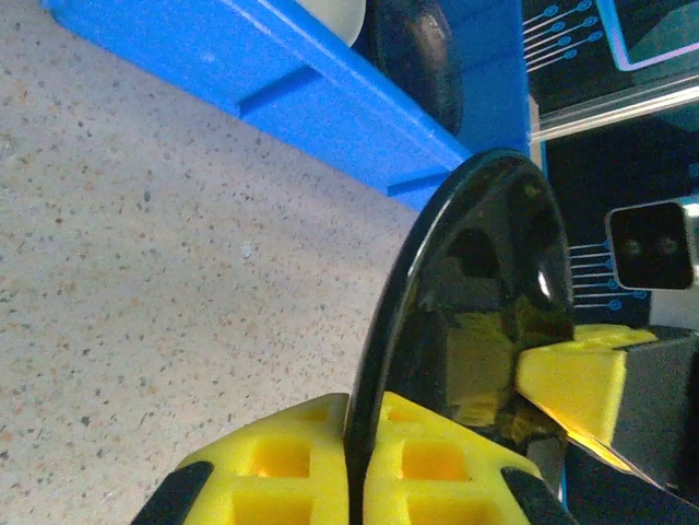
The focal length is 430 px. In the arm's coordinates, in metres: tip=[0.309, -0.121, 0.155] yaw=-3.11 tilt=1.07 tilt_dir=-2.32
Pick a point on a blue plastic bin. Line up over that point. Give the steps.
Blue plastic bin: pixel (258, 59)
Spot straight below the gripper: (91, 383)
Error right in the picture: about 0.029 m
Error up in the picture: about 0.144 m
Picture right, in the arm's axes = (cos(yaw), sin(yaw)) = (cos(-3.11), sin(-3.11)) = (-1.000, -0.032)
Picture up, in the arm's axes = (-sin(yaw), cos(yaw)) = (0.032, -1.000)
Move = error right * picture right + error up * picture up = 0.029 * (-1.000, -0.032) + 0.144 * (0.032, -1.000) = (-0.024, -0.145) m
Goal = tip + move = (0.309, -0.121) + (-0.024, -0.145) = (0.285, -0.266) m
Length of the move = sqrt((-0.024)^2 + (-0.145)^2) = 0.147 m
Lined up before moving (within 0.02 m)? 0.147 >= 0.02, so no
